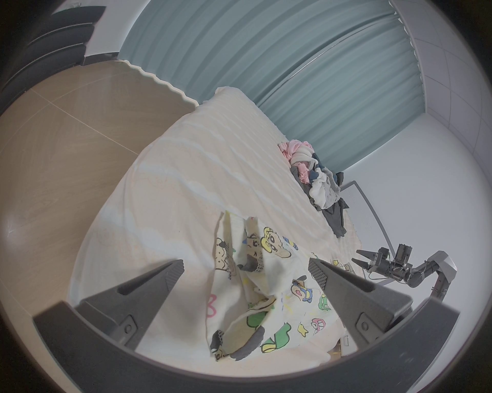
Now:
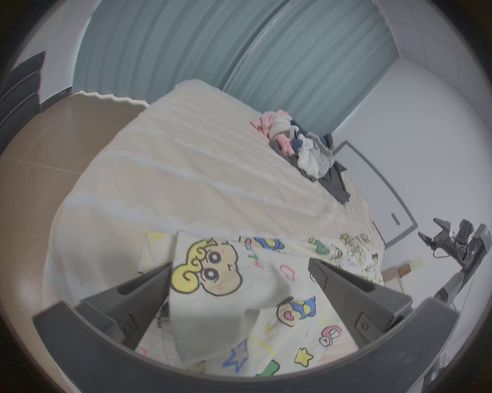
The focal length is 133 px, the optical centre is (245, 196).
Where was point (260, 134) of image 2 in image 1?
[284, 158]
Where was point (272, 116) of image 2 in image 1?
[298, 145]
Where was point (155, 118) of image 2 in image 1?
[214, 121]
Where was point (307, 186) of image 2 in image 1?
[313, 213]
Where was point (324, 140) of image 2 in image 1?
[335, 176]
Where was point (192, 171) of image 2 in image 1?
[243, 178]
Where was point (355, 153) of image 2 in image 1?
[360, 195]
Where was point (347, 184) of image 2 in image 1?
[346, 222]
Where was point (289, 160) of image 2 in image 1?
[303, 186]
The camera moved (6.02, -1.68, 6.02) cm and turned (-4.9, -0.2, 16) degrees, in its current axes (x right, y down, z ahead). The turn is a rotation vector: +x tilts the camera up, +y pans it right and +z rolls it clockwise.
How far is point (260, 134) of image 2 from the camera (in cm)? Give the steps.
Same point in image 1: (284, 158)
Lens distortion: small
Without the rotation = (284, 158) rotated by (4.9, 0.2, -16) degrees = (272, 136)
Disparity in x = 272 - 260 = 12 px
Pixels from centre = 272 - 245 = 27 px
Depth = (focal length * move right - pixels from centre * move ahead) / disparity = (133 * 6.02 - 27 * 6.02) / 12 = (800.66 - 162.54) / 12 = 638.12 / 12 = 53.2 cm
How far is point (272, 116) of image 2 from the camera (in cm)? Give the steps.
Same point in image 1: (298, 145)
Lens distortion: too large to triangulate
Depth by eye: about 52.8 cm
